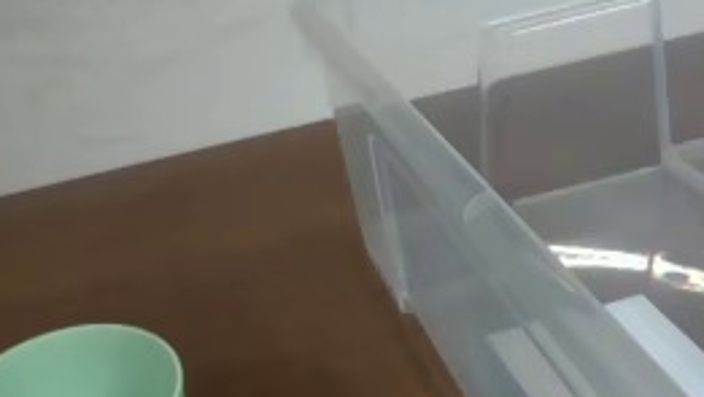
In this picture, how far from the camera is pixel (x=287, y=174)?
57.4 cm

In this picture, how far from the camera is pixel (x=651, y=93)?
49.9 cm

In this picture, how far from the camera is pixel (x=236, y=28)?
60.0 cm

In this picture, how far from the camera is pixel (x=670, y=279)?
41.6 cm

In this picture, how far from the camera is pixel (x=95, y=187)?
59.8 cm

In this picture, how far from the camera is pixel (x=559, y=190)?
50.2 cm

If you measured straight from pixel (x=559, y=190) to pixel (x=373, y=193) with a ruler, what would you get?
13.3 cm

